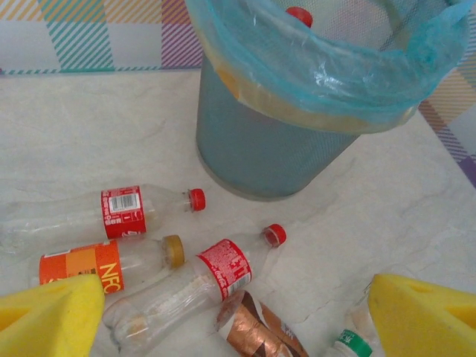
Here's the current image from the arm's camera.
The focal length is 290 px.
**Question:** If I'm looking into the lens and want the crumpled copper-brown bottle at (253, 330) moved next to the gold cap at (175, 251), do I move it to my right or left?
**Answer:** Right.

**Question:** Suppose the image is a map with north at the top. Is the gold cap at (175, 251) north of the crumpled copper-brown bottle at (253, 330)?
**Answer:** Yes.

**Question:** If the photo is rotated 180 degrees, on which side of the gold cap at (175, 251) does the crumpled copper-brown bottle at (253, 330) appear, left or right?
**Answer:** Left.

